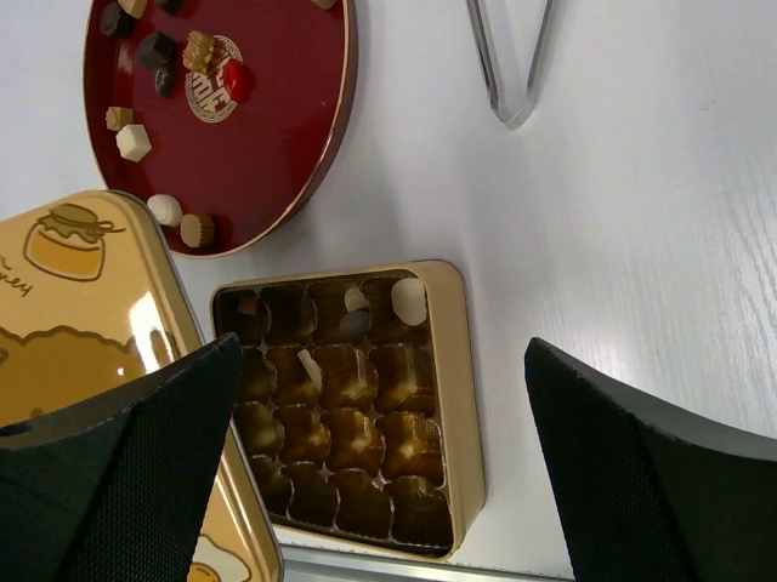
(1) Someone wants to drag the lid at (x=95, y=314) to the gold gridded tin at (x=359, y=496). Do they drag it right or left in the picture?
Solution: right
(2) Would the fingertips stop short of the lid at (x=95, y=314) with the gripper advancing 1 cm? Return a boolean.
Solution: true
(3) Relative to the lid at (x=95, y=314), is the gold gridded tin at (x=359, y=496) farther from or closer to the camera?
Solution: farther
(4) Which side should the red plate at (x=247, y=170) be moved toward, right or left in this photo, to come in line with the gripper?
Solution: right
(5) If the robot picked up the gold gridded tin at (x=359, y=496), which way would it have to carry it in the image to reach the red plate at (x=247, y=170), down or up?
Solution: up
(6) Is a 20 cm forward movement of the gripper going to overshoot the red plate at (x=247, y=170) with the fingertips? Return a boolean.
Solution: false
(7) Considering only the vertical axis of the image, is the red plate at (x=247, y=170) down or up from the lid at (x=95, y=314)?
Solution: up
